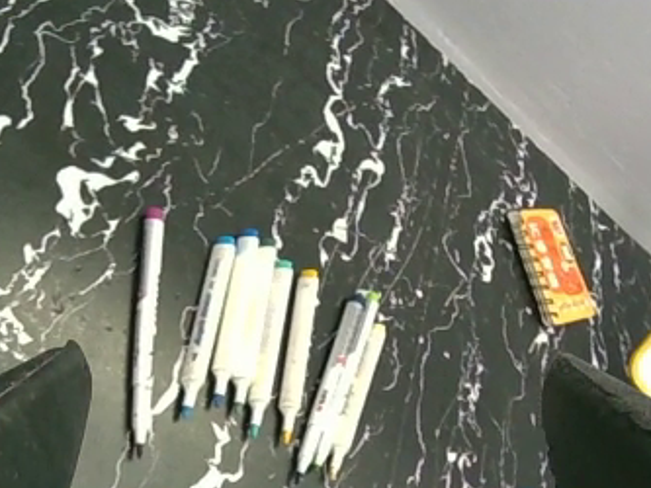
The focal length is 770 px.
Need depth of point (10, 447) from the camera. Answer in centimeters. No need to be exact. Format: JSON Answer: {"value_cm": 11}
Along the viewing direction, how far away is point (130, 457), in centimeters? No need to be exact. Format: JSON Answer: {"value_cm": 37}
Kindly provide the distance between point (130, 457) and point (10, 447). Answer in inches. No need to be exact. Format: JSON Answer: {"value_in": 11}
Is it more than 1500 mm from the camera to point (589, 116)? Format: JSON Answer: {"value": false}
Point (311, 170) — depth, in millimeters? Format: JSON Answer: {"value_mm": 530}
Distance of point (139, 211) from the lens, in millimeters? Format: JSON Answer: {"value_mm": 426}
